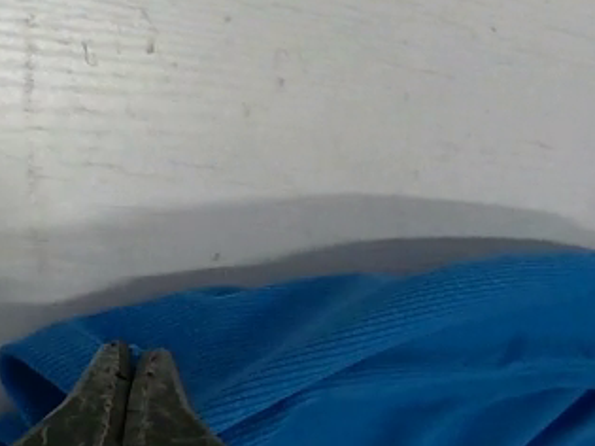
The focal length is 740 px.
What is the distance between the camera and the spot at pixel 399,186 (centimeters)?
about 25.8 cm
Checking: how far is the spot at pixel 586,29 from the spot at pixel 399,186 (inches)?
about 4.0 in
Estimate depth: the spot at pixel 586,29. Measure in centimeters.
about 30.1 cm
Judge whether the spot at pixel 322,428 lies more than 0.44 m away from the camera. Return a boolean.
false
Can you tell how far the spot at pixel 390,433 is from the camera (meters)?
about 0.273 m
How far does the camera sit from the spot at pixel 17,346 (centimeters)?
about 17.3 cm
